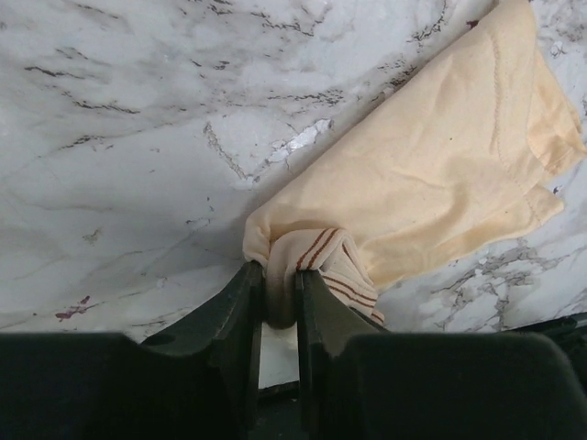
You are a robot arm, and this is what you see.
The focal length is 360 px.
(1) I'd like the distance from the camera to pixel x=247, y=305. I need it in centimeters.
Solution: 9.6 centimeters
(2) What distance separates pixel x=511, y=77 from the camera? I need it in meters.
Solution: 0.161 meters
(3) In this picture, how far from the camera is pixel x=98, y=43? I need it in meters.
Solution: 0.102 meters
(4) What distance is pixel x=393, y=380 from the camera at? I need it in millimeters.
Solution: 31 millimeters
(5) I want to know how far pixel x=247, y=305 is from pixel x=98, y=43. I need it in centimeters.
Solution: 8.6 centimeters
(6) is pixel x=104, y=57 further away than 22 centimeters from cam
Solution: No
